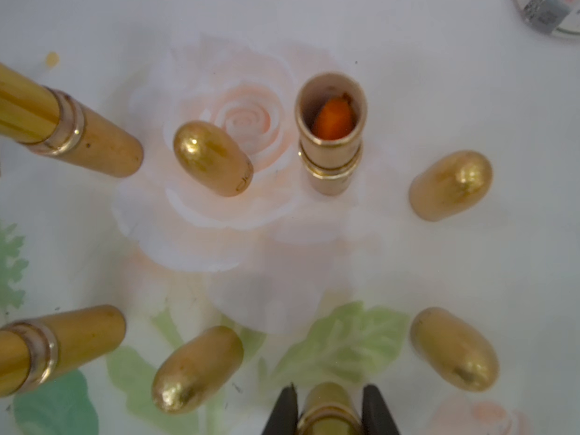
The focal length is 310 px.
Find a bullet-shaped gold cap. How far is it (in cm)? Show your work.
Location: (210, 155)
Endpoints: (193, 177), (232, 138)
Size in pixels = sqrt((232 - 193)^2 + (177 - 138)^2) = 55 px
Actual size ≈ 1.7 cm
Depth = focal length * actual size / size in pixels = 310 * 1.7 / 55 = 9.6 cm
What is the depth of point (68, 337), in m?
0.100
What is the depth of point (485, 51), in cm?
13.3
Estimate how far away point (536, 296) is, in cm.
12.5
